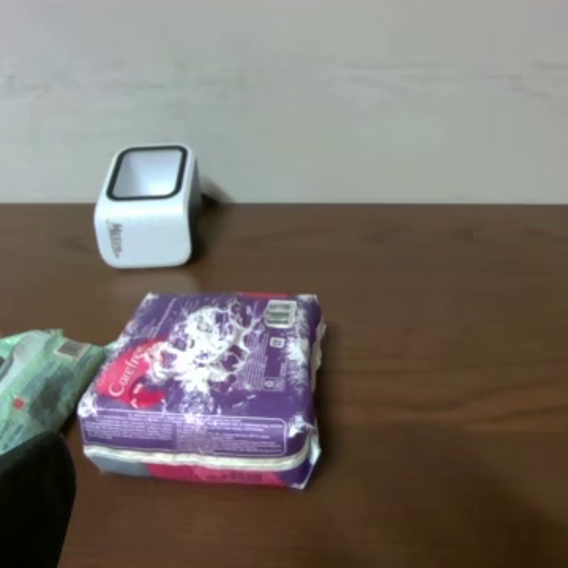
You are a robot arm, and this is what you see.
Q: Determine the axial distance between the fingertips and the teal packet.
A: Approx. 164 mm
Q: Compute the distance from the fingertips to the white scanner.
A: Approx. 415 mm
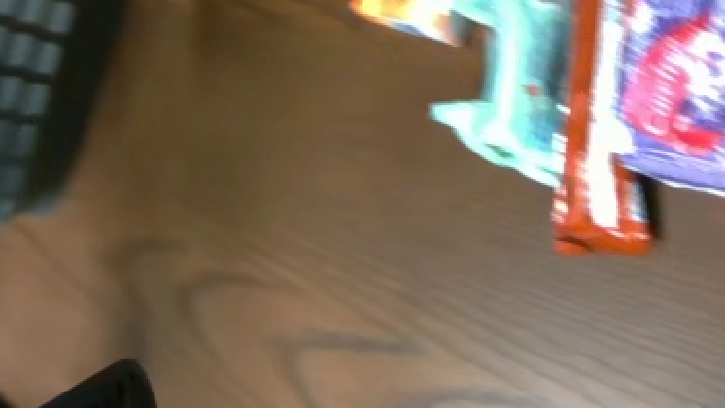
Q: Determine the axial distance between the fingertips and the teal packet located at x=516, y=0.
A: Approx. 252 mm
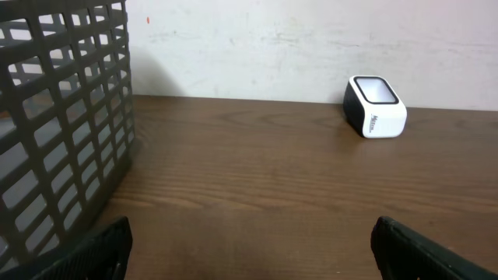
Q: Determine the axial distance between the fingertips and the basket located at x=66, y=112.
A: Approx. 121 mm
